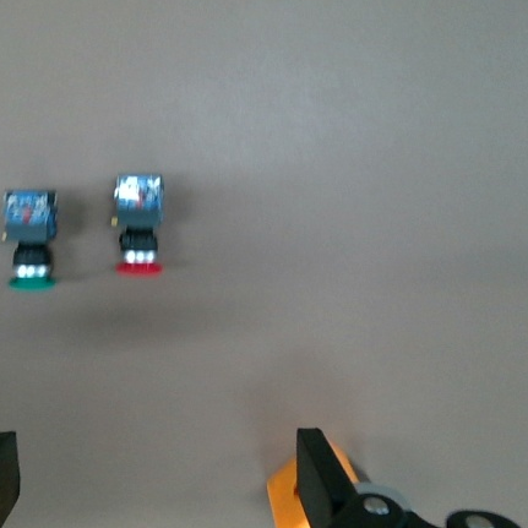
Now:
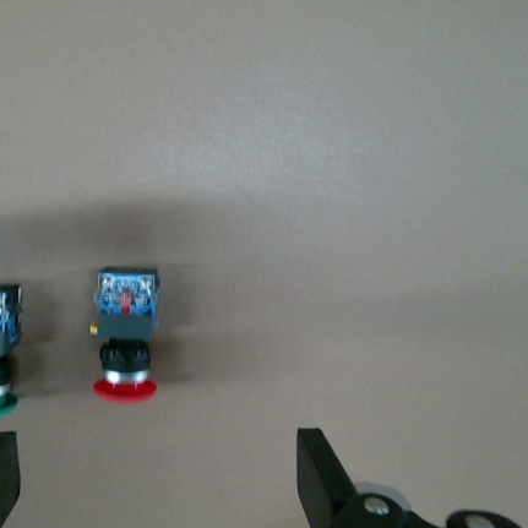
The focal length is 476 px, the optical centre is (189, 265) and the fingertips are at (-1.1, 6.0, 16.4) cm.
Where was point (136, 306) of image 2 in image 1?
[146, 202]
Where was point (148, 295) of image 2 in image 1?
[155, 194]
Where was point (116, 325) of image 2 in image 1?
[131, 217]
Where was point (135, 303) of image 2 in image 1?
[146, 199]
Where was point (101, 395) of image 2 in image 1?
[120, 272]
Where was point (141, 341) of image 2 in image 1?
[150, 229]
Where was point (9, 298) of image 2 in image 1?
[49, 199]
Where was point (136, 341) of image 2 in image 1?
[146, 229]
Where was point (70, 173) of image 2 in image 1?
[93, 100]
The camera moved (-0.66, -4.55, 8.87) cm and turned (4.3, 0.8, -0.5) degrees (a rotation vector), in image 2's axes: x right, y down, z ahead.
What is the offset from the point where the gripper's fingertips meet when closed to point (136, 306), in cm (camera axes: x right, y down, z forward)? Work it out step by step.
In image 1: (146, 202)
Lens distortion: small
Without the rotation = (146, 202) rotated by (-4.3, -0.8, 0.5) degrees = (140, 238)
Disparity in y = 238 - 306 = -68 px
Pixels from centre = 238 - 265 = -27 px
Depth = (focal length * move down - pixels from centre * move ahead) / disparity = (476 * (-4.55) - (-27) * 8.87) / (-68) = (-2165.8 - (-239.49)) / (-68) = -1926.31 / (-68) = 28.3 cm
Right of the camera = (x - centre x) * depth / focal length = (136 - 189) * 28.3 / 476 = -3.2 cm
Down from the camera = (y - centre y) * depth / focal length = (306 - 265) * 28.3 / 476 = 2.4 cm
Offset = (right, down, depth) - fingertips = (-3.2, 2.4, 28.3) - (-1.1, 6.0, 16.4) = (-2.1, -3.6, 11.9) cm
Is that point where the fingertips would close? no
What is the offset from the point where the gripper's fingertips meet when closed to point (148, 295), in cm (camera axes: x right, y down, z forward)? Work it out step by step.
In image 1: (155, 194)
Lens distortion: small
Without the rotation = (155, 194) rotated by (-4.3, -0.8, 0.5) degrees = (149, 230)
Disparity in y = 230 - 295 = -65 px
Pixels from centre = 230 - 265 = -35 px
Depth = (focal length * move down - pixels from centre * move ahead) / disparity = (476 * (-4.55) - (-35) * 8.87) / (-65) = (-2165.8 - (-310.45)) / (-65) = -1855.35 / (-65) = 28.5 cm
Right of the camera = (x - centre x) * depth / focal length = (148 - 189) * 28.5 / 476 = -2.5 cm
Down from the camera = (y - centre y) * depth / focal length = (295 - 265) * 28.5 / 476 = 1.8 cm
Offset = (right, down, depth) - fingertips = (-2.5, 1.8, 28.5) - (-1.1, 6.0, 16.4) = (-1.4, -4.2, 12.1) cm
Is that point where the fingertips would close? no
